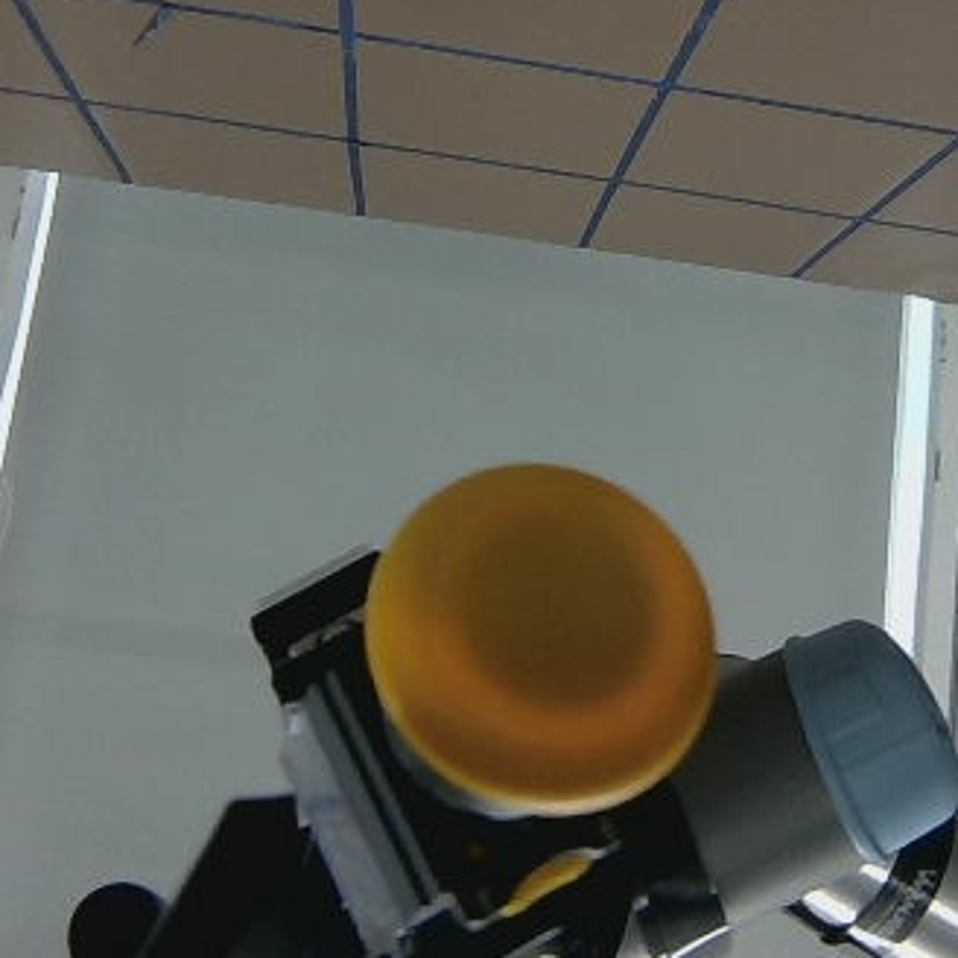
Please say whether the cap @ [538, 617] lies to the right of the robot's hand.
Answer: no
